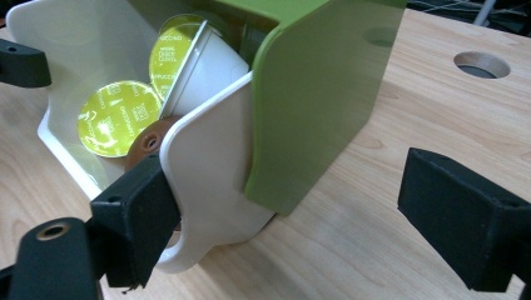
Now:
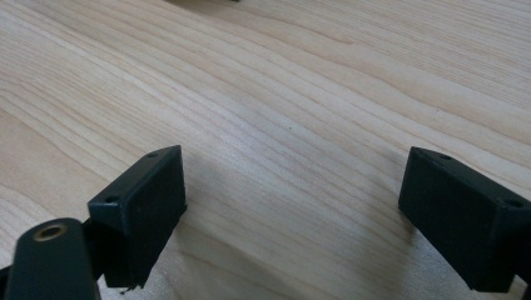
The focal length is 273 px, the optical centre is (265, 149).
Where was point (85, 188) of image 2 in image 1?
out of view
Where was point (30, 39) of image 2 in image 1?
hidden
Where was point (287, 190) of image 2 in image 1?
out of view
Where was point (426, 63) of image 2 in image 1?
out of view
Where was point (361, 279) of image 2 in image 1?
out of view
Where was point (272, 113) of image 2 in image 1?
out of view
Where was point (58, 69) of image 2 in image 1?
hidden
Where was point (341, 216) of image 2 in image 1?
out of view
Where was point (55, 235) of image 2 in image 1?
on the gripper
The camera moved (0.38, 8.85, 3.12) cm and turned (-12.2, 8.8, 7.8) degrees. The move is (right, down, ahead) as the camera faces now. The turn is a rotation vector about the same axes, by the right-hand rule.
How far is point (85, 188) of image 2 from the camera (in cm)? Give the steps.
In image 1: out of view, so can't triangulate
Estimated depth: about 10.4 cm
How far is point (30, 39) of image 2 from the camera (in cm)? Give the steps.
In image 1: hidden, so can't triangulate
Estimated depth: about 14.2 cm
